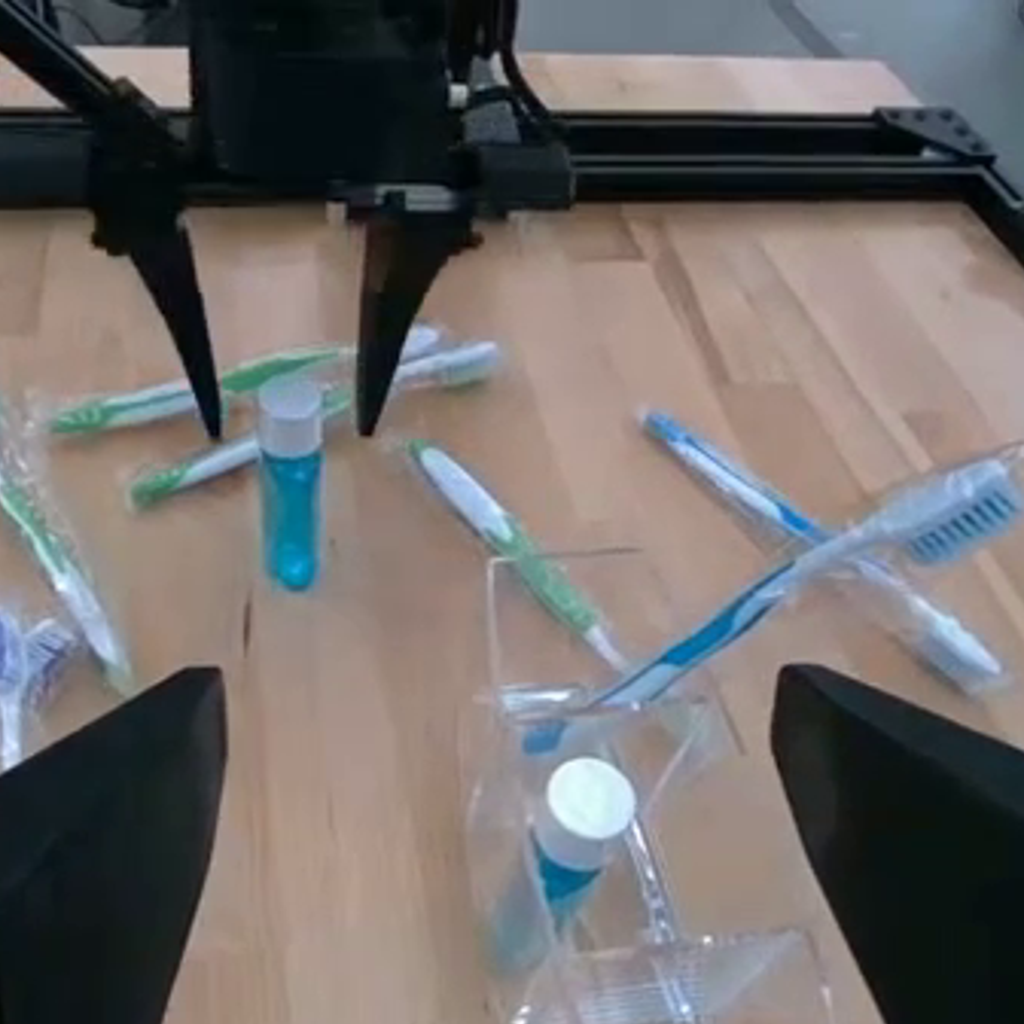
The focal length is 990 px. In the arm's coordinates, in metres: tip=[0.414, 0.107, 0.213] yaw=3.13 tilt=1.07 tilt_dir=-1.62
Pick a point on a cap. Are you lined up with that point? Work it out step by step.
Cap: pixel (288, 412)
Where the gripper would land if it went straight down: below the picture
Gap right in the picture ≈ -0.046 m
Gap up in the picture ≈ 0.192 m
Picture right, in the arm's axes = (cos(yaw), sin(yaw)) = (cos(3.13), sin(3.13)) = (-1.000, 0.012)
Picture up, in the arm's axes = (-sin(yaw), cos(yaw)) = (-0.012, -1.000)
Move = gap right × picture right + gap up × picture up = -0.046 × (-1.000, 0.012) + 0.192 × (-0.012, -1.000) = (0.044, -0.193) m
New position = tip + move = (0.414, 0.107) + (0.044, -0.193) = (0.458, -0.086) m
Distance to move = √(0.044² + (-0.193)²) = 0.198 m
Lined up (within 0.02 m)? 0.198 ≥ 0.02, so no
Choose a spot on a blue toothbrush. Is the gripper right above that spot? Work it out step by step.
Blue toothbrush: pixel (787, 595)
Where the gripper would land if it went straight down: below the picture
Gap right in the picture ≈ 0.094 m
Gap up in the picture ≈ 0.102 m
Picture right, in the arm's axes = (cos(yaw), sin(yaw)) = (cos(3.13), sin(3.13)) = (-1.000, 0.012)
Picture up, in the arm's axes = (-sin(yaw), cos(yaw)) = (-0.012, -1.000)
Move = gap right × picture right + gap up × picture up = 0.094 × (-1.000, 0.012) + 0.102 × (-0.012, -1.000) = (-0.095, -0.101) m
New position = tip + move = (0.414, 0.107) + (-0.095, -0.101) = (0.319, 0.006) m
Distance to move = √((-0.095)² + (-0.101)²) = 0.139 m
Lined up (within 0.02 m)? 0.139 ≥ 0.02, so no
